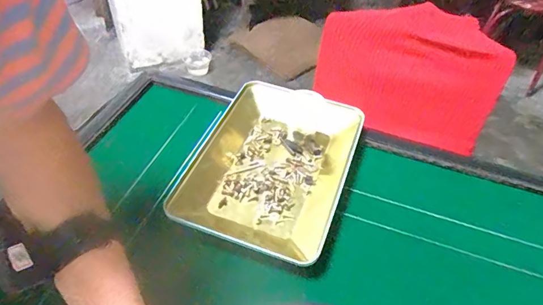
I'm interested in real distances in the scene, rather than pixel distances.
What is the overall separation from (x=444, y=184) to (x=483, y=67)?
0.305 m

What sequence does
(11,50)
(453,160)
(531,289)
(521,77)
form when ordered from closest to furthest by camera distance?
(11,50) → (531,289) → (453,160) → (521,77)

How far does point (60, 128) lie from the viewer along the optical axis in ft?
1.356

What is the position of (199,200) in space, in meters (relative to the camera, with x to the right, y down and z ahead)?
(-0.100, 0.066, 0.570)

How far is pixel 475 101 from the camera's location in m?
0.821

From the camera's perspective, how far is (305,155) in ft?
2.091

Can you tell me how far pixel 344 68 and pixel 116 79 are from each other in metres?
1.343

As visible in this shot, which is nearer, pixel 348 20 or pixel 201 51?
pixel 348 20

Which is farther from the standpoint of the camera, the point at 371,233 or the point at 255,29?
the point at 255,29

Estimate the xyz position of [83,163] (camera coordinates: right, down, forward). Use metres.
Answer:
(-0.189, 0.011, 0.414)

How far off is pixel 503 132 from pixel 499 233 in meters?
1.521

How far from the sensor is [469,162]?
2.138ft

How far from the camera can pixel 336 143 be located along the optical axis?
26.21 inches

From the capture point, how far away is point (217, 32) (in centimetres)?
218.5

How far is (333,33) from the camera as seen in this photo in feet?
2.673

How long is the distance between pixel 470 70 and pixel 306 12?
1.392m

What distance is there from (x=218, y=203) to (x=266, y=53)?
5.575 ft

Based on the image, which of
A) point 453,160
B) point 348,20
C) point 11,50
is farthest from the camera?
point 348,20

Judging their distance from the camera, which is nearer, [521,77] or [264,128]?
[264,128]

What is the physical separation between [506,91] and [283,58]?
3.523 ft

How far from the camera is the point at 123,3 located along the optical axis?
1721 millimetres

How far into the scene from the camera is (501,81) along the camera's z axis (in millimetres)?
789

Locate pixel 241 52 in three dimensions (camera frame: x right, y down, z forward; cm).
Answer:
(-16.2, -53.5, 219.6)
